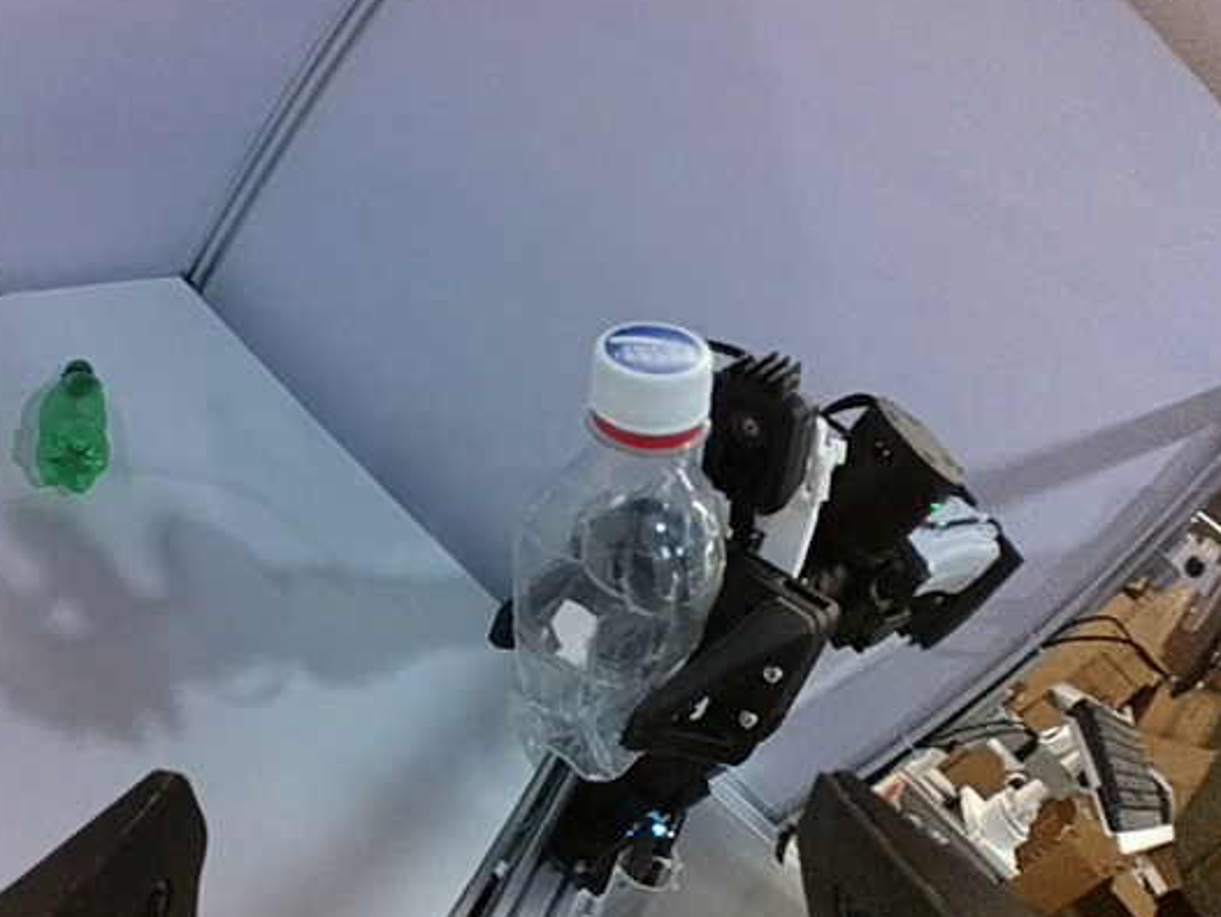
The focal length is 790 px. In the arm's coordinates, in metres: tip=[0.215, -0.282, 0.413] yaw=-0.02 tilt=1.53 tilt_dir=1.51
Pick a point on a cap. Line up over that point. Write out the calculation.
Cap: pixel (651, 365)
Where the gripper would land: below the picture
Offset right in the picture ≈ 0.017 m
Offset up in the picture ≈ 0.109 m
Picture right, in the arm's axes = (cos(yaw), sin(yaw)) = (cos(-0.02), sin(-0.02)) = (1.000, -0.020)
Picture up, in the arm's axes = (-sin(yaw), cos(yaw)) = (0.020, 1.000)
Move = offset right · picture right + offset up · picture up = 0.017 · (1.000, -0.020) + 0.109 · (0.020, 1.000) = (0.019, 0.109) m
New position = tip + move = (0.215, -0.282) + (0.019, 0.109) = (0.234, -0.173) m
Distance to move = √(0.019² + 0.109²) = 0.111 m
Lined up before the move (within 0.02 m)? 0.111 ≥ 0.02, so no
